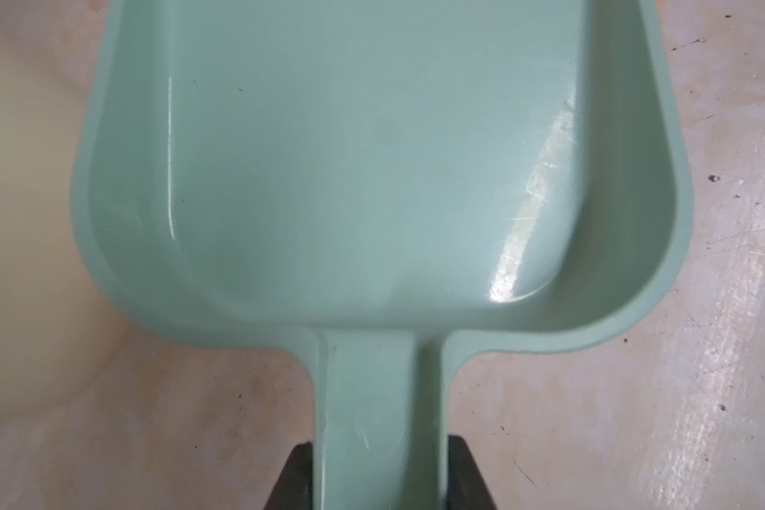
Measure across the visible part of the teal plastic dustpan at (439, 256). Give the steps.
True size ≈ 12.6 cm
Edge pixels: (80, 248), (680, 263)
Apparent size = √((680 - 80)² + (263 - 248)²) = 600 px
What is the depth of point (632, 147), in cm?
11.1
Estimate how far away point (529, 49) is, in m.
0.130
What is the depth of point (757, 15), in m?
0.240
